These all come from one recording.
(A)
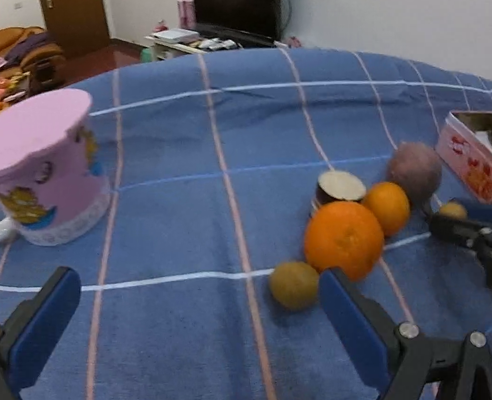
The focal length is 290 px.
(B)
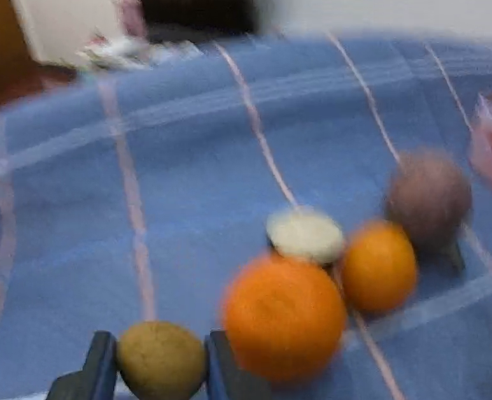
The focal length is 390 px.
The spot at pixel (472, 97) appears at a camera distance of 29 centimeters.
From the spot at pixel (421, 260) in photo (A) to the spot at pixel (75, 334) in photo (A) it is 22 centimeters.
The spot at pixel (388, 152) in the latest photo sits 27 centimeters from the camera.
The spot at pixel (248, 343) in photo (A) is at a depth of 13 centimeters.
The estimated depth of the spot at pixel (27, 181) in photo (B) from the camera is 24 centimeters.
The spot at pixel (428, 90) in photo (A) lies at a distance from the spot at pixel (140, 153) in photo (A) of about 34 centimeters.
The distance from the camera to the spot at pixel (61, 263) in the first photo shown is 16 centimeters.
